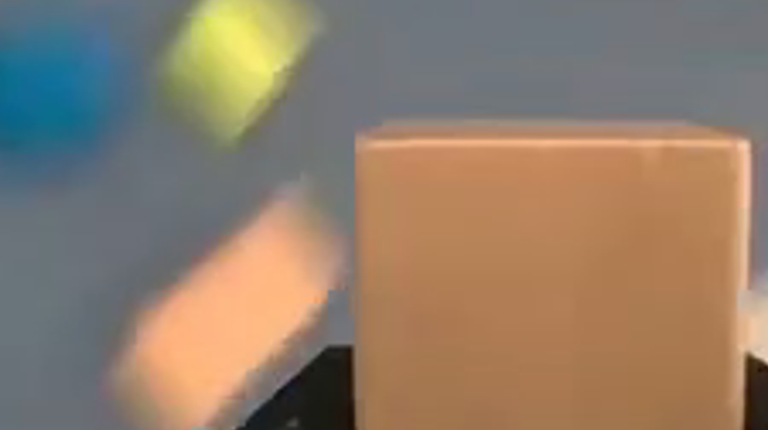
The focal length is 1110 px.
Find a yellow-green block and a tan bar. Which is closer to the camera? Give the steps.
Yellow-green block: at (247, 35), depth ≈ 30.2 cm
Tan bar: at (551, 233), depth ≈ 8.1 cm
Comparison: 8.1 < 30.2
Closer: tan bar
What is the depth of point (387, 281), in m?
0.082
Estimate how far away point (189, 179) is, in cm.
29.7
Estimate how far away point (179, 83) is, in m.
0.300
